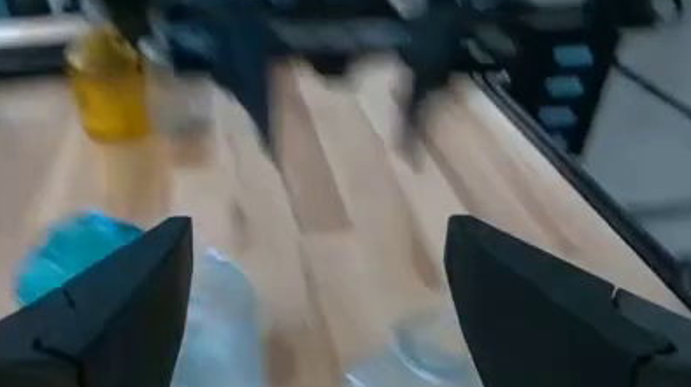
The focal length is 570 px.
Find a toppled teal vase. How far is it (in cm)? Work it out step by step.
Position in the image: (86, 235)
Endpoints: (18, 280), (114, 219)
Size in pixels = sqrt((114 - 18)^2 + (280 - 219)^2) = 114 px
Actual size ≈ 5.2 cm
Distance = focal length * actual size / size in pixels = 570 * 5.2 / 114 = 26.0 cm
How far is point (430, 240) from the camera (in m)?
0.402
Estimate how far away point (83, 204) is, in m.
0.451
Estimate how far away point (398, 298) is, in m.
0.359
